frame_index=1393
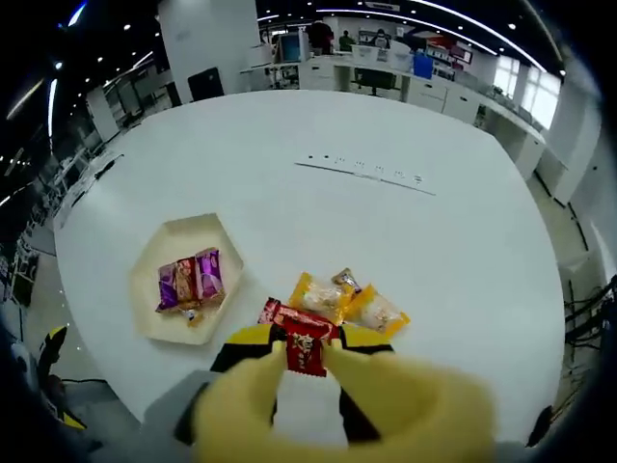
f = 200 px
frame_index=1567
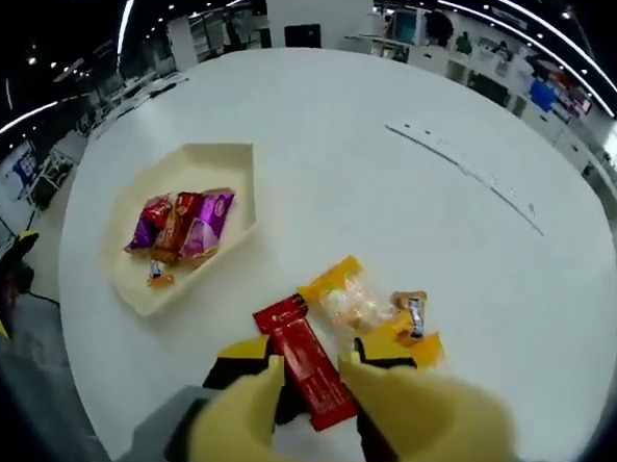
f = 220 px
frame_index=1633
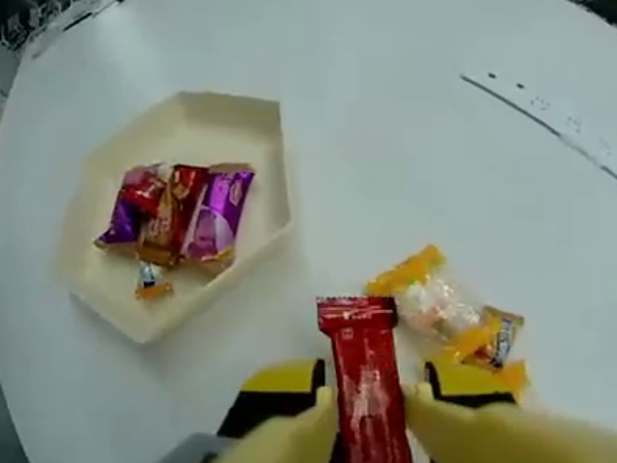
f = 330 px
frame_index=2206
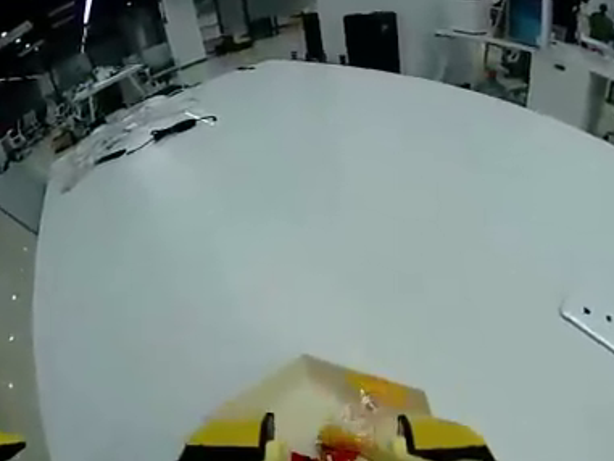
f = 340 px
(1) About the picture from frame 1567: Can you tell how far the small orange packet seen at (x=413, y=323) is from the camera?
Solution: About 0.128 meters.
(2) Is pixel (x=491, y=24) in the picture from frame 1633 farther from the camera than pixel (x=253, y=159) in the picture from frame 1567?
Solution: Yes.
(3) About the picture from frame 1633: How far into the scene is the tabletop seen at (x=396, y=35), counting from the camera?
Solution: About 0.347 meters.
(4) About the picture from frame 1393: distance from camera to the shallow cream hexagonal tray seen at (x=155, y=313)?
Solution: About 0.224 meters.
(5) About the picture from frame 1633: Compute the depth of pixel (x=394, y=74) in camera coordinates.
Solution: About 0.301 meters.
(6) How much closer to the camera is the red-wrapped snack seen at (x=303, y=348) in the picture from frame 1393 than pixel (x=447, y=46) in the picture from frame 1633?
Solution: 0.219 meters.
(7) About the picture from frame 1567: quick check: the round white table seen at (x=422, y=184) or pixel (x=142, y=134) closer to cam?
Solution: The round white table seen at (x=422, y=184).
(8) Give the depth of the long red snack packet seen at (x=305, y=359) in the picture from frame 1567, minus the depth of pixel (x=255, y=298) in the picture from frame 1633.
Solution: -0.080 meters.
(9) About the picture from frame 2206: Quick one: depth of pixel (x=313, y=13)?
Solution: About 2.887 meters.
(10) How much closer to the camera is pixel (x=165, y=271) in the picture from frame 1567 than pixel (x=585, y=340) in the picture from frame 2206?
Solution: 0.093 meters.
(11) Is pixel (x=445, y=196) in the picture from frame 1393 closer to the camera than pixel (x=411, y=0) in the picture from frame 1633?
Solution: Yes.
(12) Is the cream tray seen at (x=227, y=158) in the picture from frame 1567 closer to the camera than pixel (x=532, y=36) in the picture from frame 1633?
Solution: Yes.
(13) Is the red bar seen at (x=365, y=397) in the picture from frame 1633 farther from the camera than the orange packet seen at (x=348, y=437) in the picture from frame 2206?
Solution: No.
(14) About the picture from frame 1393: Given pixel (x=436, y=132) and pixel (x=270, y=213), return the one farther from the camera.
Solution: Pixel (x=436, y=132).
